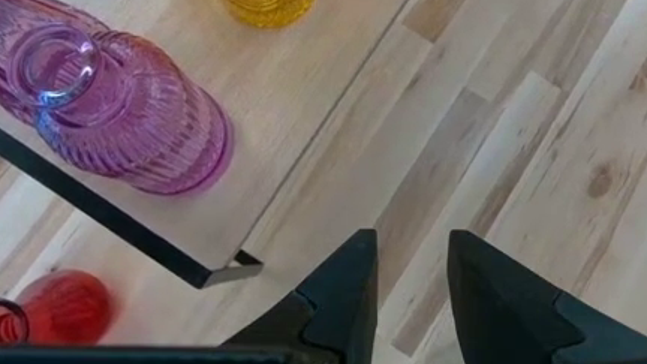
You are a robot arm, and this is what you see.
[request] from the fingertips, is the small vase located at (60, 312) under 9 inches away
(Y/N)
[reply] N
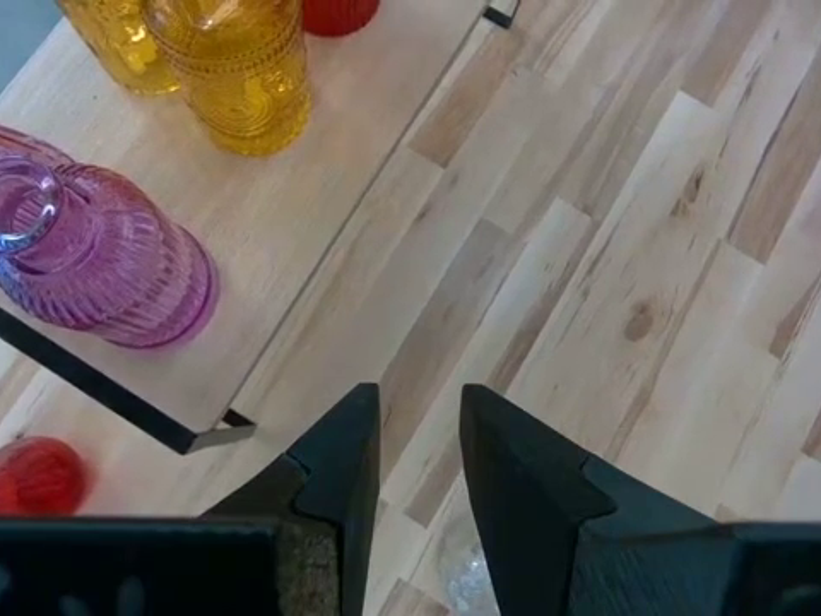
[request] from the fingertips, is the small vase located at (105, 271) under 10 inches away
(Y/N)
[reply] Y
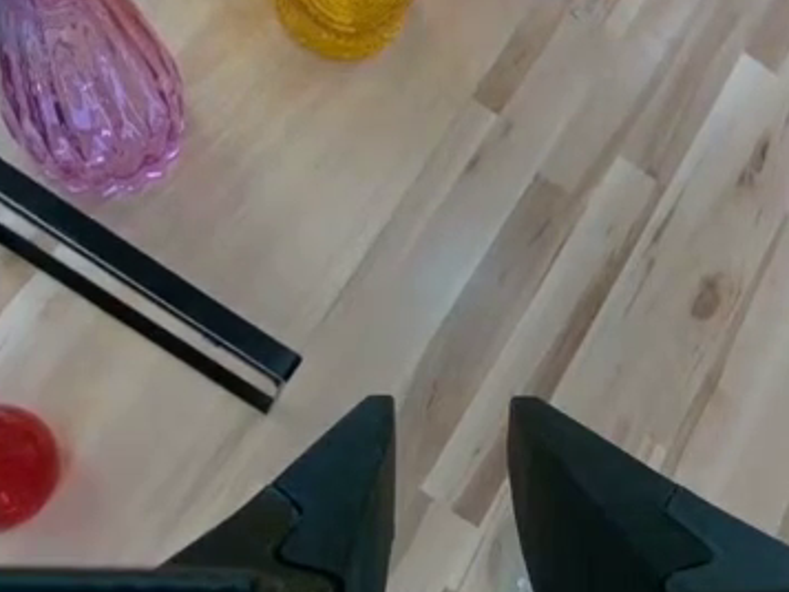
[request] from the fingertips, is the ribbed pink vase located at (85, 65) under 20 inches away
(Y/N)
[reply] Y
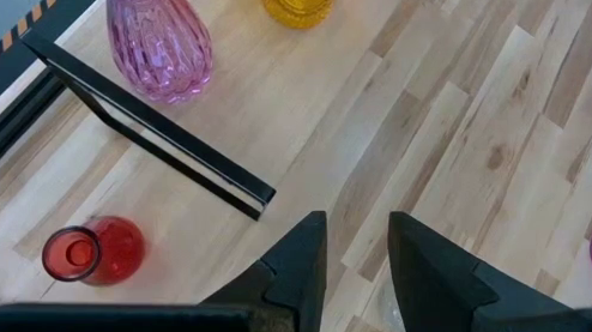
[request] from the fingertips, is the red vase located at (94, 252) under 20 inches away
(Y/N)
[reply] Y
